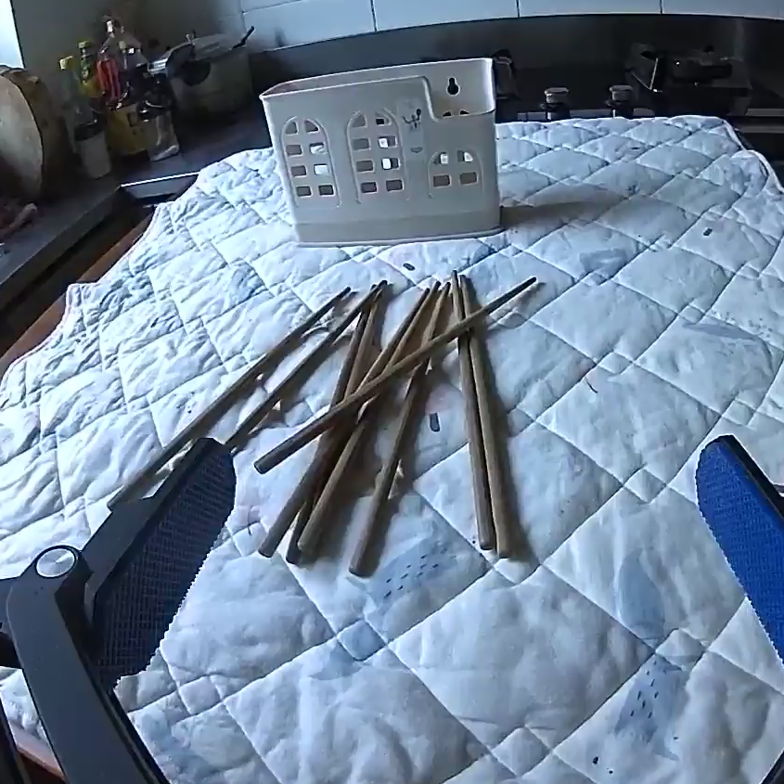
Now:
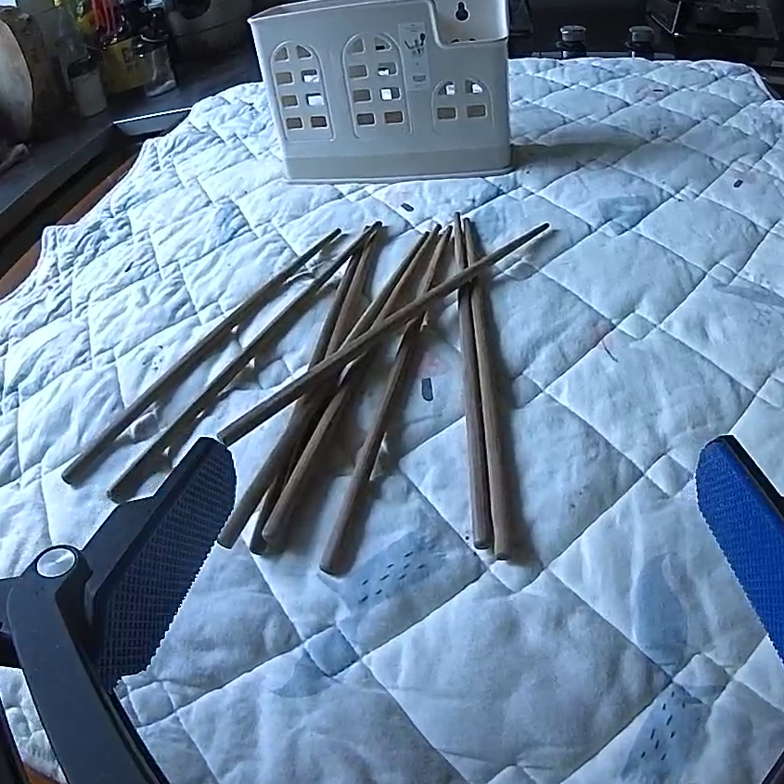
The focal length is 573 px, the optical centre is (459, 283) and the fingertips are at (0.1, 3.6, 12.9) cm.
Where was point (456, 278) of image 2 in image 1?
[456, 328]
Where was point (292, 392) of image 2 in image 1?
[316, 429]
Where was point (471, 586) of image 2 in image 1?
[479, 580]
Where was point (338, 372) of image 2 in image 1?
[355, 410]
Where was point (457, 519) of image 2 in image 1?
[465, 527]
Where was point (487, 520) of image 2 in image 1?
[490, 527]
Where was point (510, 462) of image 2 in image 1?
[508, 479]
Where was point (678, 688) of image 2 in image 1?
[660, 658]
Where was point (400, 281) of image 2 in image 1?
[406, 332]
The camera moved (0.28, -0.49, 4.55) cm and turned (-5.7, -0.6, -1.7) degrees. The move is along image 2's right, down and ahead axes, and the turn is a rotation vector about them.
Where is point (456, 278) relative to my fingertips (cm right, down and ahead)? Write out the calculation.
Match in image 1: (456, 328)
Lens distortion: small
With the camera's turn undone = (456, 328) rotated by (5.7, 0.6, 1.7) degrees = (462, 271)
Parallax in y = 271 - 278 = -7 px, too small to triangulate
Depth by eye: about 31.1 cm
Right of the camera = (x - centre x) * depth / focal length = (456 - 459) * 31.1 / 573 = -0.2 cm
Down from the camera = (y - centre y) * depth / focal length = (278 - 283) * 31.1 / 573 = -0.3 cm
From the fingertips = (right, down, depth) - fingertips = (-0.2, -0.3, 31.1) - (0.1, 3.6, 12.9) = (-0.3, -3.9, 18.2) cm
If I closed now, would that point be between the fingertips? no
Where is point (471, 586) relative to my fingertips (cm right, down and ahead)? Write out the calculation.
Match in image 1: (479, 580)
Lens distortion: large, but it mostly cancels out here
With the camera's turn undone = (479, 580) rotated by (5.7, 0.6, 1.7) degrees = (476, 512)
Parallax in y = 512 - 586 = -74 px
Pixels from centre = 512 - 283 = 229 px
Depth = (focal length * move down - pixels from centre * move ahead) / parallax = (573 * (-0.49) - 229 * 4.55) / (-74) = (-280.77 - 1041.95) / (-74) = -1322.72 / (-74) = 17.9 cm
Right of the camera: about 0.4 cm
Down from the camera: about 10.6 cm
From the fingertips = (right, down, depth) - fingertips = (0.4, 10.6, 17.9) - (0.1, 3.6, 12.9) = (0.3, 7.0, 5.0) cm
If I closed now, would that point be between the fingertips? no
